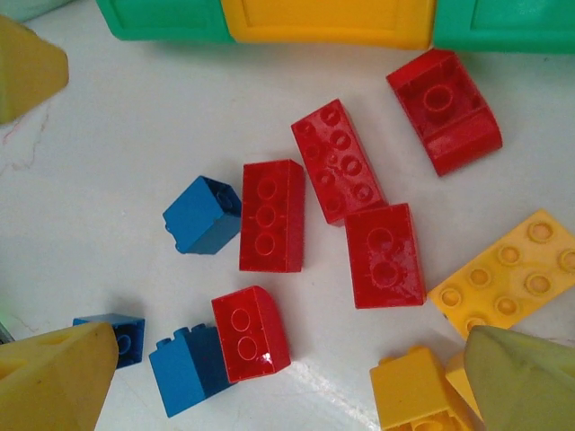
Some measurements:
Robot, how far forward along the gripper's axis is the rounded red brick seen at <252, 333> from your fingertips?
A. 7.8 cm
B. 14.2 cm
A. 7.8 cm
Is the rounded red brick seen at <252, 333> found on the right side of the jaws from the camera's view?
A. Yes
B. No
B. No
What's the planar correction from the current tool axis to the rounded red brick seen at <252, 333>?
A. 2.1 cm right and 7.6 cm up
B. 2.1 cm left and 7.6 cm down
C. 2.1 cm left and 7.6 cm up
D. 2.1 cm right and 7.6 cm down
B. 2.1 cm left and 7.6 cm down
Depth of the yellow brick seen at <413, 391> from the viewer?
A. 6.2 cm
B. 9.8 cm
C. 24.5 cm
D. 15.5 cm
D. 15.5 cm
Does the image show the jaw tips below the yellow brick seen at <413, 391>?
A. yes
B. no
B. no
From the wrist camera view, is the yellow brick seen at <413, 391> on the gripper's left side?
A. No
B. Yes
A. No
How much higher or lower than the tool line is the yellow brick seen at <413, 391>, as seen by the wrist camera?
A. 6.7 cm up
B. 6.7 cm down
B. 6.7 cm down
